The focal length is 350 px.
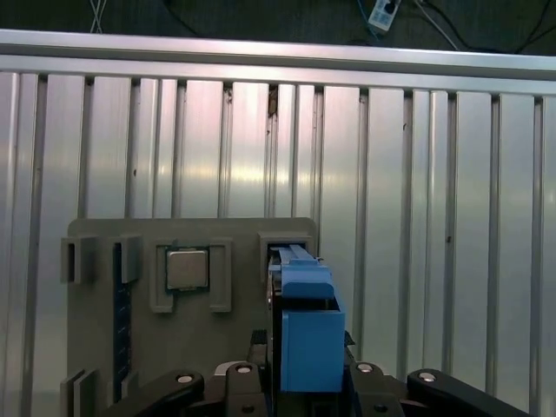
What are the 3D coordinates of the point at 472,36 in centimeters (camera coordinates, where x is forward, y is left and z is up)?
(118.9, -68.4, 61.3)

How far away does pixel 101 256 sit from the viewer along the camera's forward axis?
283 mm

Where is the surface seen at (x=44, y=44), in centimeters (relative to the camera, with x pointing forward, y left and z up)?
(29.6, 20.1, 14.6)

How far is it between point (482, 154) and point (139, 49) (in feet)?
1.041

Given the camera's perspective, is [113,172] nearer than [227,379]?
No

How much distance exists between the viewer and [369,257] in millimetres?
300

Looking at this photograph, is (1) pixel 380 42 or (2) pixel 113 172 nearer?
(2) pixel 113 172

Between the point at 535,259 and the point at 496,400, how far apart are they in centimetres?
27.1

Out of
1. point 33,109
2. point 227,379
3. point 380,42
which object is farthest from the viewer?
point 380,42

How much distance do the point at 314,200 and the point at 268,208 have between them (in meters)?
0.041

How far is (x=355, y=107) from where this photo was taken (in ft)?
0.996

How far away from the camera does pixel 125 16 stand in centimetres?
114.4

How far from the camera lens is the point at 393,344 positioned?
0.298 metres

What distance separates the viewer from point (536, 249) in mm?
306

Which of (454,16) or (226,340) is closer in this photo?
(226,340)

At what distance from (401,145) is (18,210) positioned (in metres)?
0.337

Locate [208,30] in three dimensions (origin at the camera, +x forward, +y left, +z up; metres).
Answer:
(1.150, 0.228, 0.611)

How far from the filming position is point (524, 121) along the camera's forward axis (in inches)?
12.12

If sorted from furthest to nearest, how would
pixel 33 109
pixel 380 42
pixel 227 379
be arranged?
pixel 380 42 → pixel 33 109 → pixel 227 379

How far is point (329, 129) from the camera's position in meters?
0.302

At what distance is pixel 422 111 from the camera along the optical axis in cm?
30.6

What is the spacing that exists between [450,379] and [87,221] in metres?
0.281

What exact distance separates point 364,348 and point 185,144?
0.235 m
